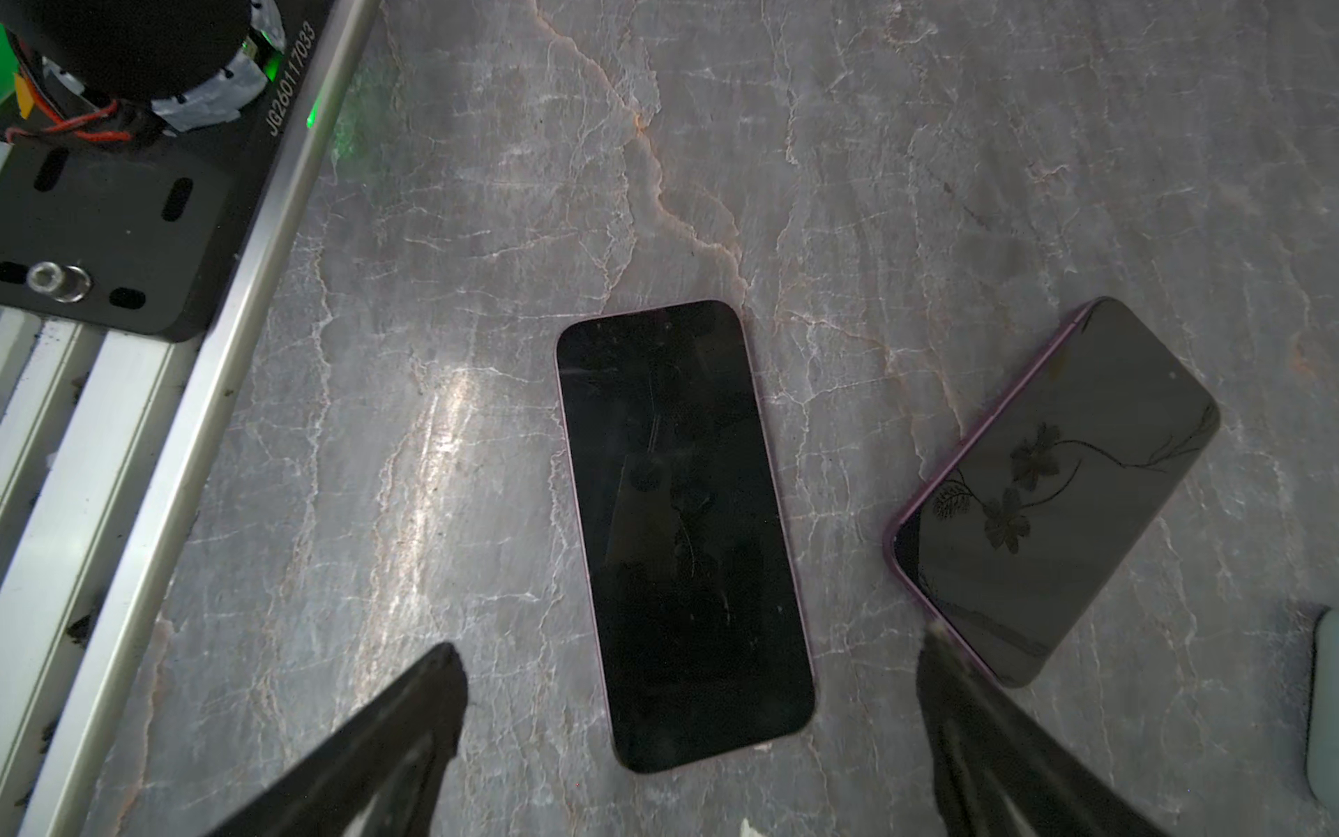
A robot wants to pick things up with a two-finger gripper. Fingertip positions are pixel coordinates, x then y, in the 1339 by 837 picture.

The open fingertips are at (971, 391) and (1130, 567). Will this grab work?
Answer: Yes

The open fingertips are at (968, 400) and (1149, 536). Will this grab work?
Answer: Yes

